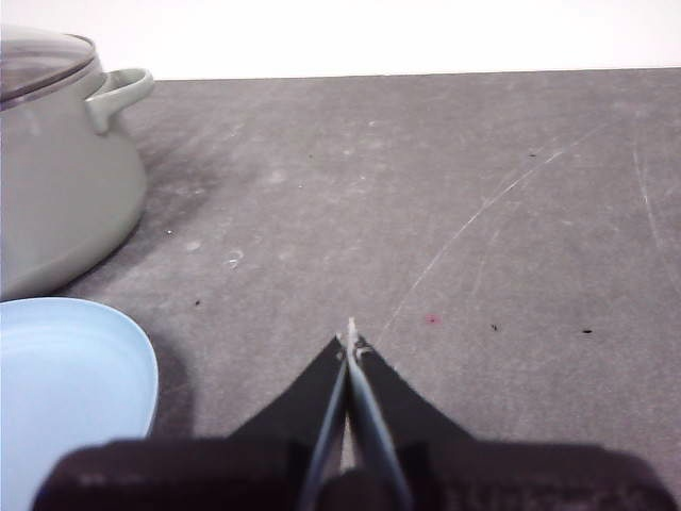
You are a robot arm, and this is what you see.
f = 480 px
Operator: gap between jaw tips and the plate seen at (79, 378)? (in centimetres)
Robot: 21.0 cm
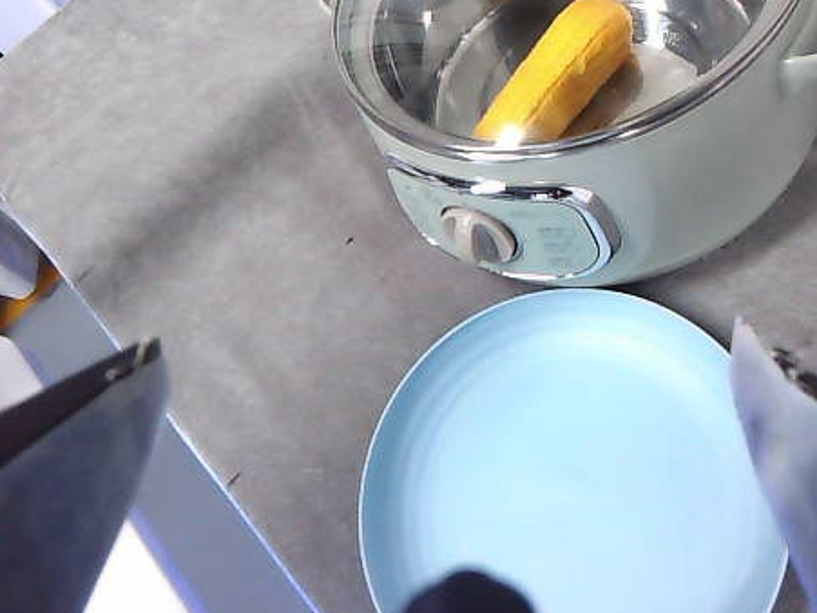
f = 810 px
Operator: gap between jaw tips and the plate seen at (560, 454)? (in centimetres)
Robot: 4.4 cm
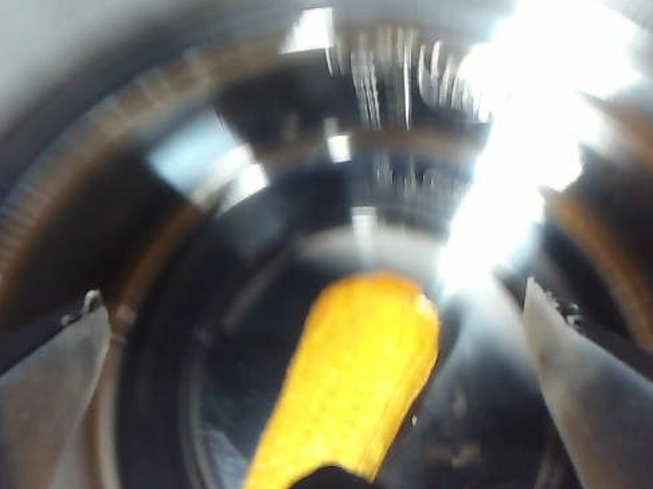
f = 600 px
Operator: gap between jaw tips and the corn seen at (362, 362)? (in centimetres)
Robot: 4.9 cm
